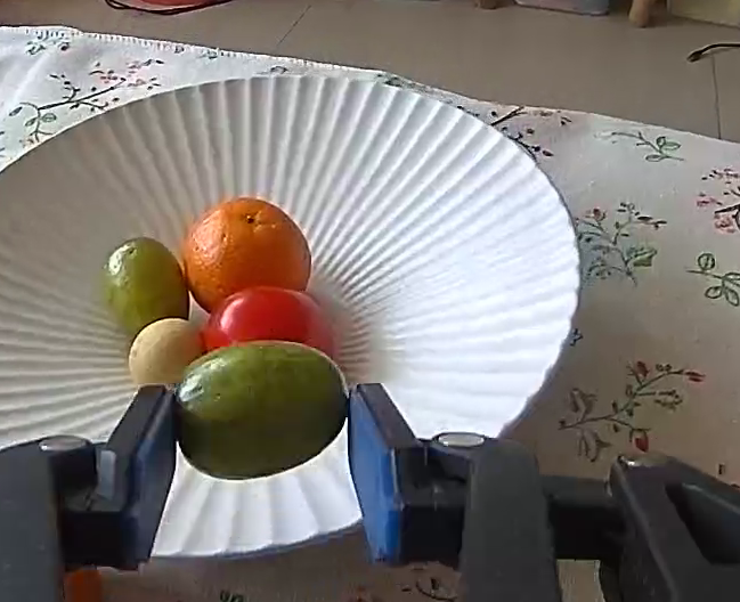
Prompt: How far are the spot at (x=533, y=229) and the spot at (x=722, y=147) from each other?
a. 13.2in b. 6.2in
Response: b.

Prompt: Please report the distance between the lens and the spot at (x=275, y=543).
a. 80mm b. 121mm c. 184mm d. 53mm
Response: c.

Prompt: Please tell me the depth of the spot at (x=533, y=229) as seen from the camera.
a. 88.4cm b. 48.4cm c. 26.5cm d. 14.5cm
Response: c.

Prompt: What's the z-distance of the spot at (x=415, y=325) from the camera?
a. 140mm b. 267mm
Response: b.

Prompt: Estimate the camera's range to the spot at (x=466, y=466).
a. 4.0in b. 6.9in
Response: a.

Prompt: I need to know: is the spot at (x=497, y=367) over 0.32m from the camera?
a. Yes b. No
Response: b.

